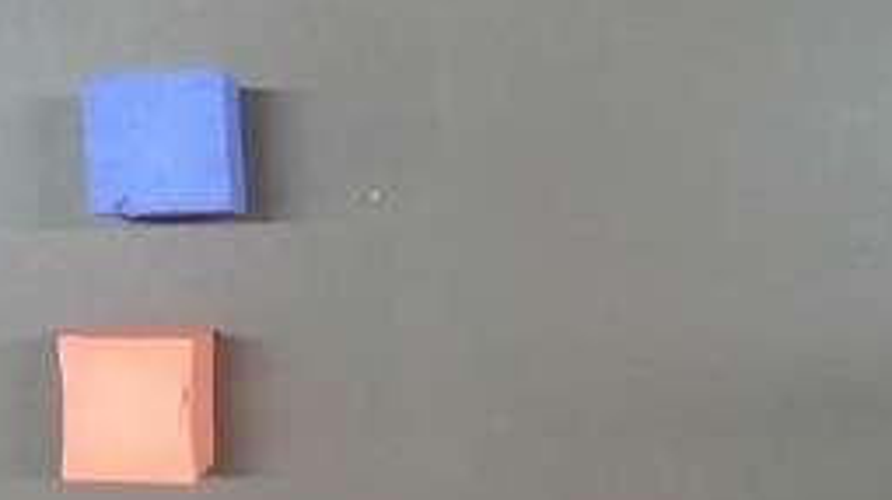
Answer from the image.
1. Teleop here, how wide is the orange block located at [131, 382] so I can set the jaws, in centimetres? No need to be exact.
6cm.
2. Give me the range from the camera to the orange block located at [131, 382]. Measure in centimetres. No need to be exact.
58cm.
